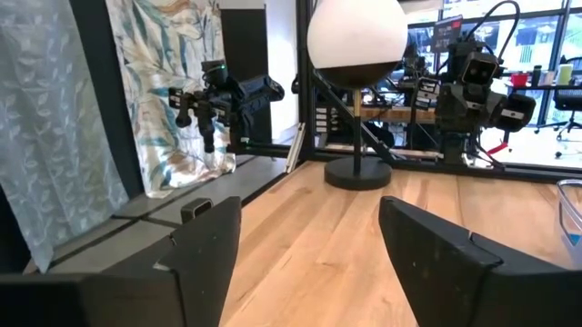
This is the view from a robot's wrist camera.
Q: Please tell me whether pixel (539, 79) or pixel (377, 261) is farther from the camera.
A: Pixel (539, 79)
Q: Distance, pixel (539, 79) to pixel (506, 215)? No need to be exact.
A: Approximately 407 cm
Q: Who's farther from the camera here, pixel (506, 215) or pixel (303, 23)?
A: Pixel (303, 23)
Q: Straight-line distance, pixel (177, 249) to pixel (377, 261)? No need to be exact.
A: Approximately 38 cm
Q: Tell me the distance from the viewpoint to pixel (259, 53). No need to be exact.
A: Approximately 324 cm
